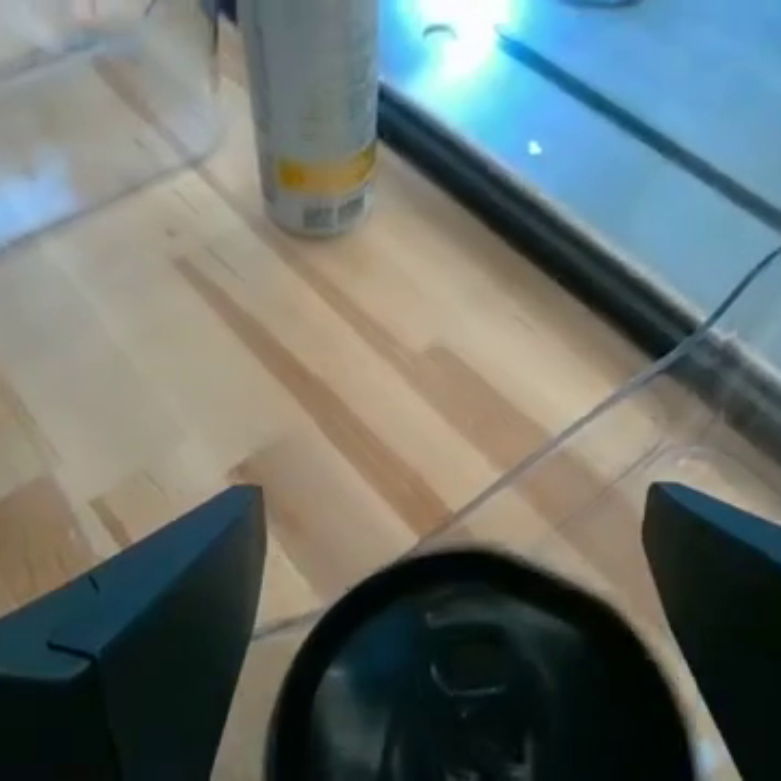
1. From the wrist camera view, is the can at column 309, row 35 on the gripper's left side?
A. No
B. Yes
B. Yes
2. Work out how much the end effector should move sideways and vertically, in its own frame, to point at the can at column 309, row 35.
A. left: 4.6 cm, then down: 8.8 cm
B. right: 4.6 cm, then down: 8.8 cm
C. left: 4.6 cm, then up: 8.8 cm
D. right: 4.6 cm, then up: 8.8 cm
C. left: 4.6 cm, then up: 8.8 cm
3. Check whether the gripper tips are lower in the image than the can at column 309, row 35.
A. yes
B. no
A. yes
